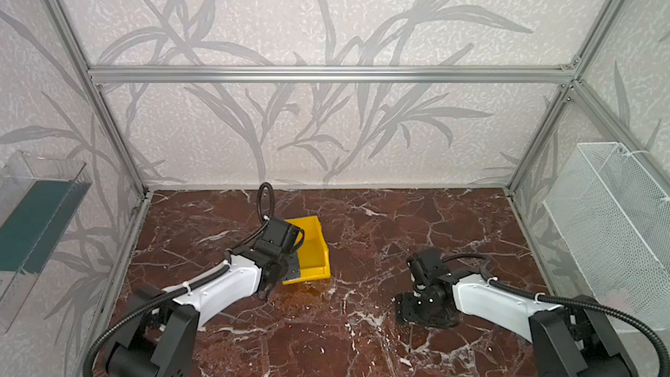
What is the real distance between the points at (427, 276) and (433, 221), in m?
0.431
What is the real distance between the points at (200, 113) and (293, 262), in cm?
51.2
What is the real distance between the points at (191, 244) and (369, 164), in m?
0.586
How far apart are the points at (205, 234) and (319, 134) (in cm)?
44.0
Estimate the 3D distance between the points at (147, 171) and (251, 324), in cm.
61.1
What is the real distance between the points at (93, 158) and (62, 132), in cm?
13.3
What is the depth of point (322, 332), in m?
0.937
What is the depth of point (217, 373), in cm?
87.5
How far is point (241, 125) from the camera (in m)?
1.103
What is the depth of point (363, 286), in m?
1.014
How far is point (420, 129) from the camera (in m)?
1.125
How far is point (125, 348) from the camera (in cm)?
49.1
